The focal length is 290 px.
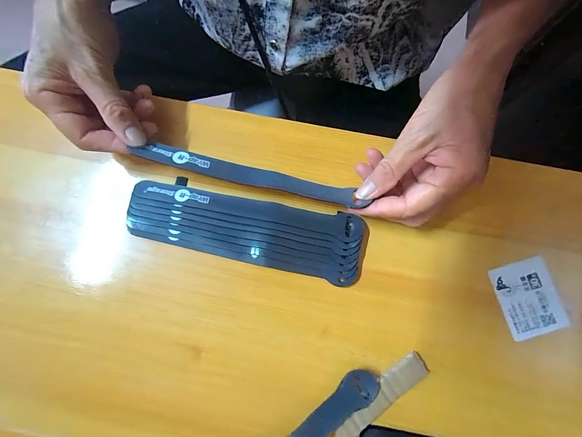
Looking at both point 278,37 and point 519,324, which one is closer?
point 519,324

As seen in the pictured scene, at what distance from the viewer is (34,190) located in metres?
0.281

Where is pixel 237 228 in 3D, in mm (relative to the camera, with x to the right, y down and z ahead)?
(-47, 9, 253)

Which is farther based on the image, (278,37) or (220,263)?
(278,37)

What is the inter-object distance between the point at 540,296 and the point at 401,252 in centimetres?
11.9

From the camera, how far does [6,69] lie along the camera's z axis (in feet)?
0.965

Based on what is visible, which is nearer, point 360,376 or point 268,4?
point 360,376

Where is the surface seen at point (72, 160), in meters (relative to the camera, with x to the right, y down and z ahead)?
(-0.231, -0.062, 0.305)

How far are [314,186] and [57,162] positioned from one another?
265 mm

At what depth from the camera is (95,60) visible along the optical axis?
21.1cm

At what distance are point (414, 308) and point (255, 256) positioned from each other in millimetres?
141

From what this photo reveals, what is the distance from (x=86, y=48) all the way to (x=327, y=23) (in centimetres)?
19.7

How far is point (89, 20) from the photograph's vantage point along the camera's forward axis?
0.698 feet

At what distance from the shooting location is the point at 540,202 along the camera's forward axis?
1.286 feet

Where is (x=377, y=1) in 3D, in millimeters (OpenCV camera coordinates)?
(69, -173, 230)

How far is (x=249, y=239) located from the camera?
25.3 centimetres

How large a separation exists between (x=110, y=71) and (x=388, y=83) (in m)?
0.275

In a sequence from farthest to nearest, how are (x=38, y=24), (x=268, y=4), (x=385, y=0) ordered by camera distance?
(x=268, y=4) → (x=385, y=0) → (x=38, y=24)

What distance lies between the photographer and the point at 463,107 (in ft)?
0.606

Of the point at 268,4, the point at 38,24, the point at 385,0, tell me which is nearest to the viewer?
the point at 38,24

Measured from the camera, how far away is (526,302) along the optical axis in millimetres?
242

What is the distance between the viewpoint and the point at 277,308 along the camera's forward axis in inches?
9.61

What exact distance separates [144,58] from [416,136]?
0.368 metres
